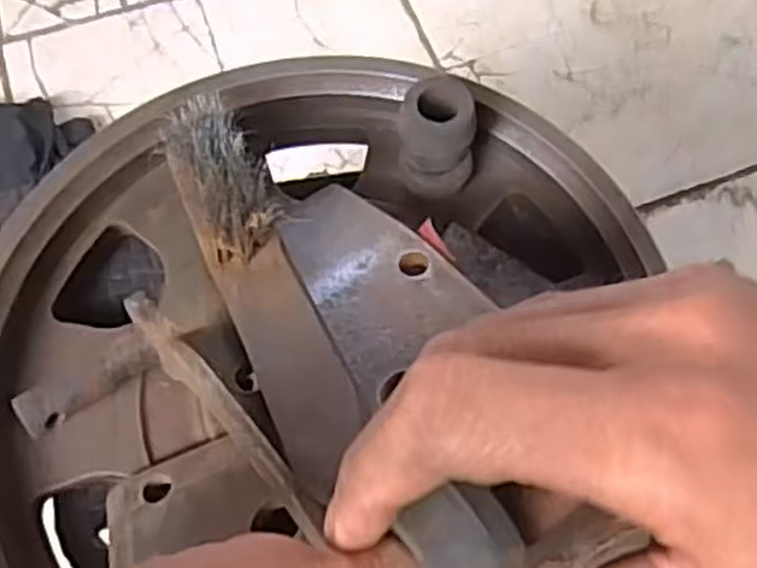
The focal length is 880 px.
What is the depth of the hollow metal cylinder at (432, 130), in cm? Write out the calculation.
Opposite edges: (435, 74), (435, 199)
Actual size ≈ 5.8 cm
Size in pixels = 199 − 74 = 125 px
Depth = focal length × actual size / size in pixels = 880 × 5.8 / 125 = 40.8 cm
